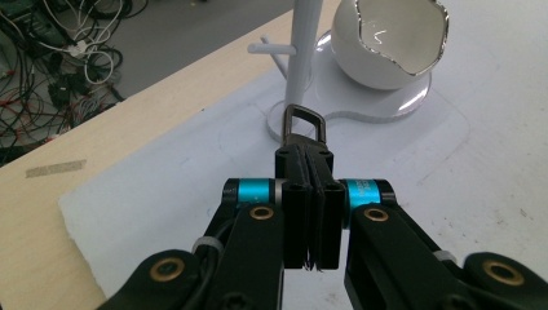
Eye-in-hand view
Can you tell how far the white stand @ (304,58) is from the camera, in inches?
9.5 inches

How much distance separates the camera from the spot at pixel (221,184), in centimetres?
32.4 centimetres

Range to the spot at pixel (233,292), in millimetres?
50 millimetres

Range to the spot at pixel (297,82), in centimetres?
26.9 centimetres

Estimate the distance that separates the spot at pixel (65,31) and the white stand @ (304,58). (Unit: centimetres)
141.1 centimetres

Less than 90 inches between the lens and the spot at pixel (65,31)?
yes

